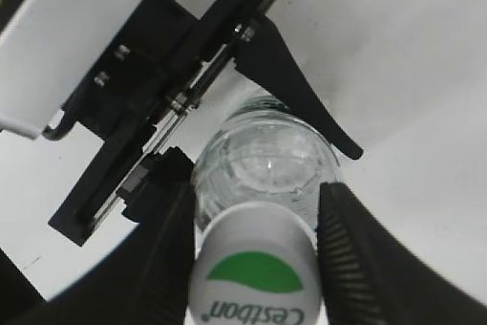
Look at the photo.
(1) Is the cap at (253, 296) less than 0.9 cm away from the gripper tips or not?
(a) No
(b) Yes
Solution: a
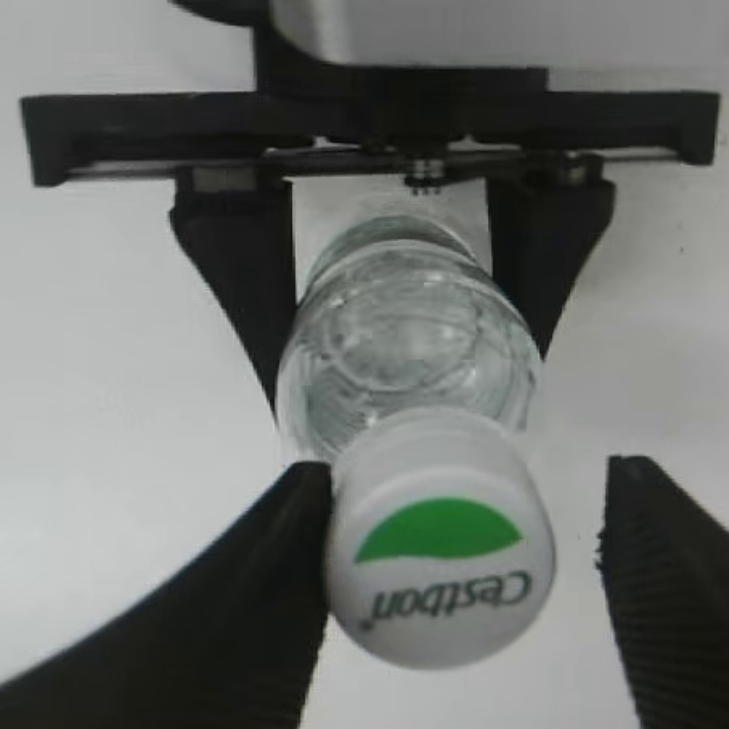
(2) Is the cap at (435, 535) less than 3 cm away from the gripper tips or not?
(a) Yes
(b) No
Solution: a
